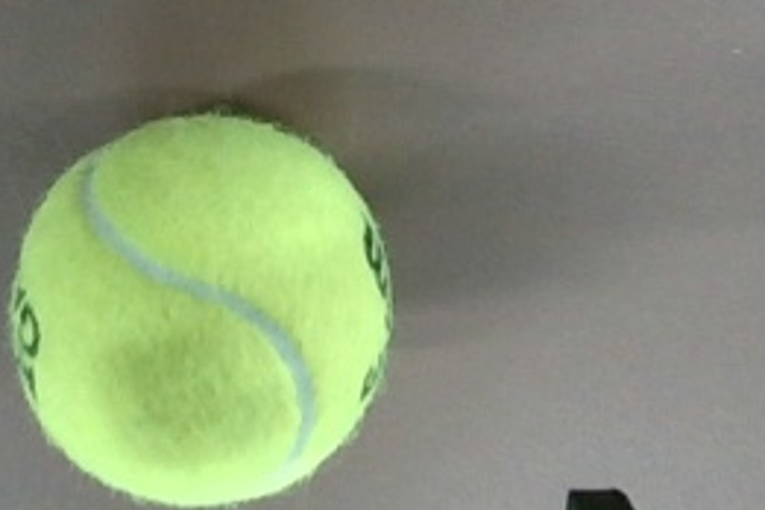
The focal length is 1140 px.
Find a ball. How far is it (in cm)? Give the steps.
Pixel: (203, 309)
Edge pixels: (200, 115), (200, 508)
Size in pixels = 508 - 115 = 393 px
True size: about 6.6 cm
Depth = focal length * true size / size in pixels = 1140 * 6.6 / 393 = 19.1 cm
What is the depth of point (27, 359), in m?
0.188
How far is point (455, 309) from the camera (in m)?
0.237
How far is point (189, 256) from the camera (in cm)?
17.9
